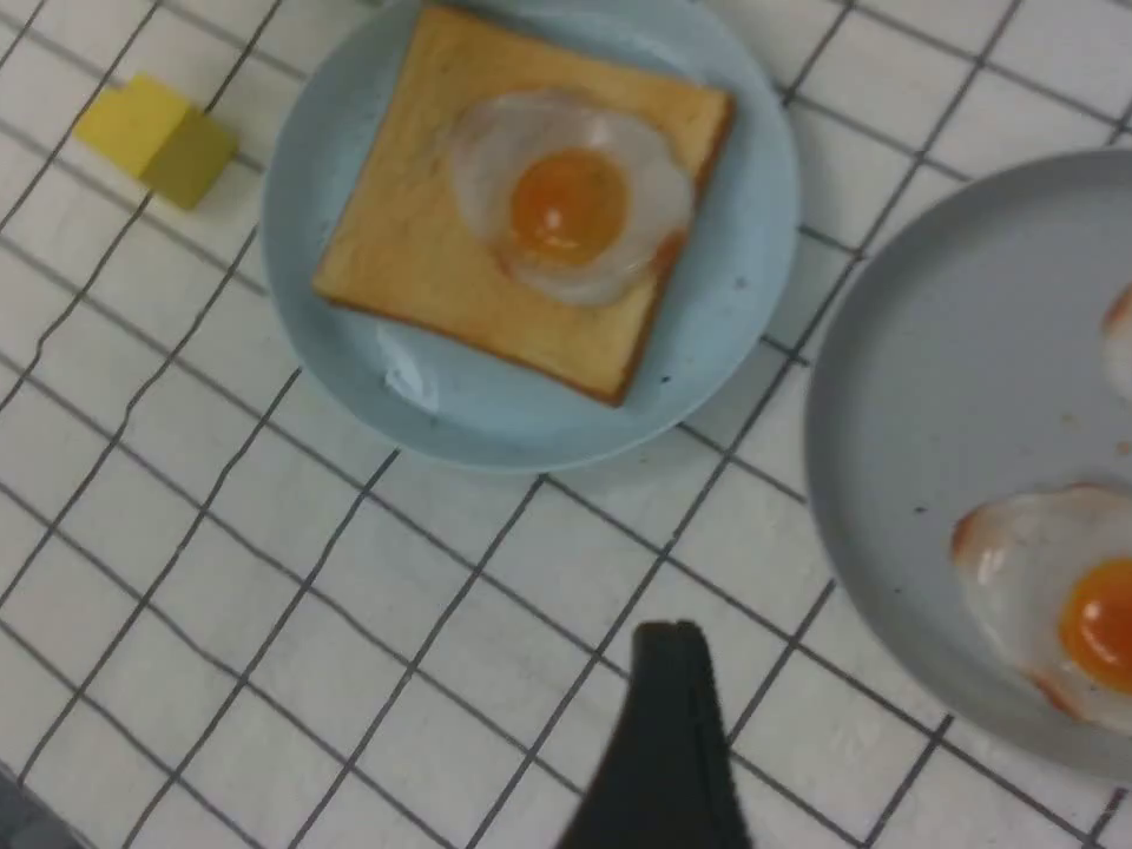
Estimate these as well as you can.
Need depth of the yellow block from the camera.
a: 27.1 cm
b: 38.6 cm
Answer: b
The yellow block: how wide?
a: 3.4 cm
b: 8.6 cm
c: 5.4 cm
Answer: a
